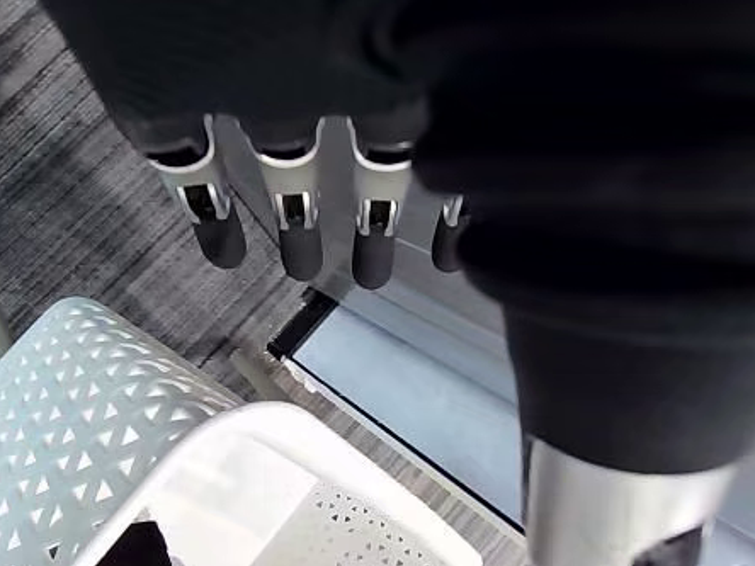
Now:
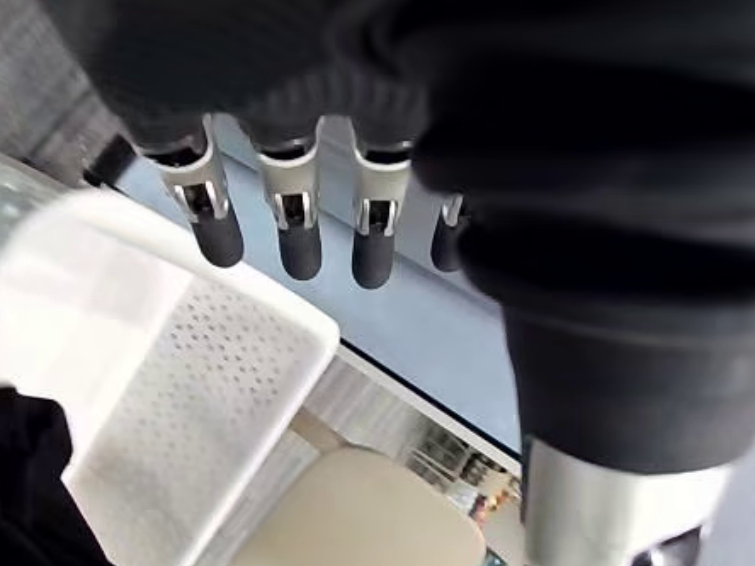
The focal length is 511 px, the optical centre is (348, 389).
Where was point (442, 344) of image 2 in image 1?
hidden
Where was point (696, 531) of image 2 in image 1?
on the gripper
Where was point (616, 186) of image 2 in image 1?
on the gripper
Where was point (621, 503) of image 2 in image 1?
on the gripper
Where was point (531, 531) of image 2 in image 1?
on the gripper
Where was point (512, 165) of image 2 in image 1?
on the gripper
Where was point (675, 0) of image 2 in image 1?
on the gripper
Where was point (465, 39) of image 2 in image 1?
on the gripper
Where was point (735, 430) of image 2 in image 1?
on the gripper
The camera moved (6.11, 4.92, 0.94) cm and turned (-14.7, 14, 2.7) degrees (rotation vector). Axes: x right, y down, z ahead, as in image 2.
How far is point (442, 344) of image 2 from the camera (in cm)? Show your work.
Same point in image 1: hidden, so can't triangulate
Depth ≈ 51.0 cm
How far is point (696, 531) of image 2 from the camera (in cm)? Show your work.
Same point in image 1: it moves with the camera, so can't triangulate
Depth ≈ 8.0 cm
